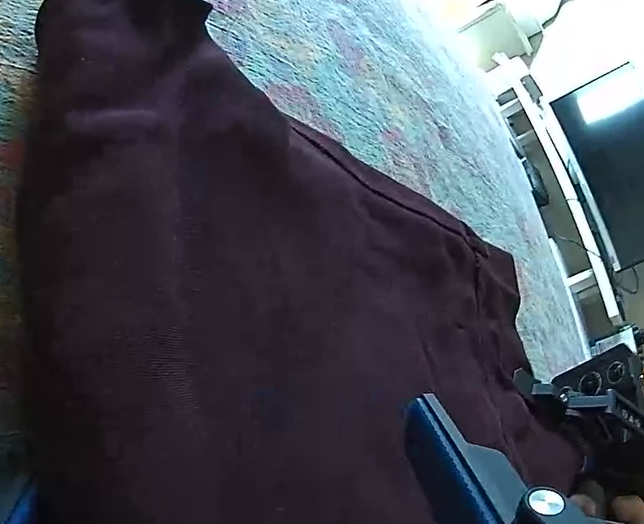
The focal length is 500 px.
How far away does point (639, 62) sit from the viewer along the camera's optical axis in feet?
5.708

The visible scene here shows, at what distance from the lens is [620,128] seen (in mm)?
1746

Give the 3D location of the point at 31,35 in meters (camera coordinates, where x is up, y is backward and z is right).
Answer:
(0.080, -0.138, -0.096)

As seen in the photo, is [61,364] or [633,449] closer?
[61,364]

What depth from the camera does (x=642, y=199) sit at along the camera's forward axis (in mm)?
1636

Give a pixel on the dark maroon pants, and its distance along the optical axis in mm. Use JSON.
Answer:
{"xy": [231, 347], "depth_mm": 132}

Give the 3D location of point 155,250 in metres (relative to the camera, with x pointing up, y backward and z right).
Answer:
(0.003, -0.108, -0.037)

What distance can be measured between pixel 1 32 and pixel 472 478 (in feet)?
0.600

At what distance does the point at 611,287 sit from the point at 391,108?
1551mm

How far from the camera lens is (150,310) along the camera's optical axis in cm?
10.2

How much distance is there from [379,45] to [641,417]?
1.365 feet

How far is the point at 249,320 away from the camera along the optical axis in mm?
142

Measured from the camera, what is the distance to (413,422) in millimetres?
114

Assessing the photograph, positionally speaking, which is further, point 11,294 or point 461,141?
point 461,141

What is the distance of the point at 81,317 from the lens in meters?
0.092

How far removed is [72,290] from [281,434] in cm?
7.3

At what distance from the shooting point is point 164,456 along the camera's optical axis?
93mm

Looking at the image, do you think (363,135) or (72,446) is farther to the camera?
(363,135)
